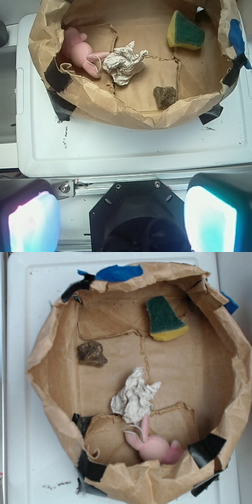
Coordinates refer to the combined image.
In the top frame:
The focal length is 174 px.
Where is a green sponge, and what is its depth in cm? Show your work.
Location: (185, 30)
Edge pixels: (168, 28), (204, 32)
Size in the image = sqrt((204 - 168)^2 + (32 - 28)^2) = 36 px
Actual size: about 5.6 cm
Depth = focal length * actual size / size in the image = 174 * 5.6 / 36 = 27.1 cm
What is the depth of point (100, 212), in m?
0.26
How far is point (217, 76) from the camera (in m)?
0.27
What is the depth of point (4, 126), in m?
0.38
